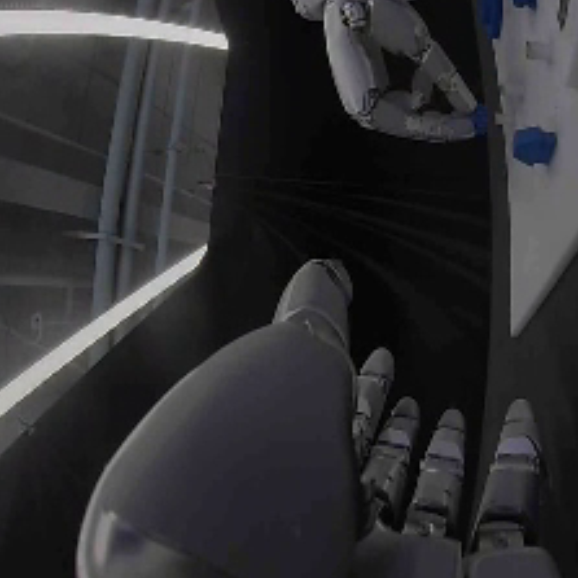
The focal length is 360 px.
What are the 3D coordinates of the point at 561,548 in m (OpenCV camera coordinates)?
(0.092, 0.069, 0.086)

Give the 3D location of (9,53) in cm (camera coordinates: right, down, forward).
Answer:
(-172.9, -119.2, 160.9)

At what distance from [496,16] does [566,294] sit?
8.38 inches

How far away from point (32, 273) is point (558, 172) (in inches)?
99.62

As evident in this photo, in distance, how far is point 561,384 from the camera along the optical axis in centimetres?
11.7

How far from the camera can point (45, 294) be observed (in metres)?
2.04

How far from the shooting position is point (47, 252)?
2019 millimetres

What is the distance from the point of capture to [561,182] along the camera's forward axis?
12.2cm

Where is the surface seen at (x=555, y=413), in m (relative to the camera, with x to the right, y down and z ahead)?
(0.109, 0.040, 0.118)

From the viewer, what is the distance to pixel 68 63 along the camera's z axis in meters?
2.00

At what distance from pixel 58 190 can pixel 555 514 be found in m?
2.49

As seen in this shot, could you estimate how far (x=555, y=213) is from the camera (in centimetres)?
12.8

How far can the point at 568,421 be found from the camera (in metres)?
0.10

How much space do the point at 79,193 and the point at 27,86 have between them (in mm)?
679

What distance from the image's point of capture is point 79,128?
7.030 ft

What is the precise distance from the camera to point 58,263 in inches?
82.54
